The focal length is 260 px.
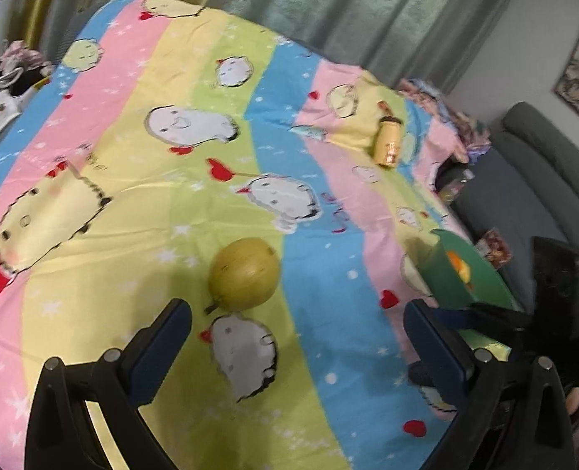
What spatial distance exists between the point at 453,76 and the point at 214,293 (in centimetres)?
172.3

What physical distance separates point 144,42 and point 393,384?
67.3 centimetres

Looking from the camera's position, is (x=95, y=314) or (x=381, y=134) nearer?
(x=95, y=314)

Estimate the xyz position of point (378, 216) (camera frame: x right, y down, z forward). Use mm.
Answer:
(145, -30, 400)

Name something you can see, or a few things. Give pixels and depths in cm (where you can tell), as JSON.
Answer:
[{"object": "striped cartoon tablecloth", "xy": [333, 256], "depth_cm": 29.8}, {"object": "yellow-green pear", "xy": [244, 275], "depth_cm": 18.9}, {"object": "green plate", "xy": [445, 277], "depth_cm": 28.0}, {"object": "yellow bottle", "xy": [389, 140], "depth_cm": 60.6}, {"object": "grey sofa", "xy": [549, 190]}]

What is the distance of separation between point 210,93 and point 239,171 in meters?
0.25

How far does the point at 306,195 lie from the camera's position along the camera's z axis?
35.8cm

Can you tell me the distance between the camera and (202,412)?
0.12 m

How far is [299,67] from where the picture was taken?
50.1 centimetres

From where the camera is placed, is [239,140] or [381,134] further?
[381,134]

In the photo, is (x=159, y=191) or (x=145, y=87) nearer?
(x=159, y=191)

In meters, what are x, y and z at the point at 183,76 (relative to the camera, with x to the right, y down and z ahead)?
(-0.217, -0.316, 0.408)

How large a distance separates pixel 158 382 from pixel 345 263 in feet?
0.86

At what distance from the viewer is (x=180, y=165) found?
0.28 m

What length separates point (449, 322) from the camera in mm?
189

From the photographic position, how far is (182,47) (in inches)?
14.83

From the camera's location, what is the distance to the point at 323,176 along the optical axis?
1.394 feet

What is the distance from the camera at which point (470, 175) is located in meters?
0.73
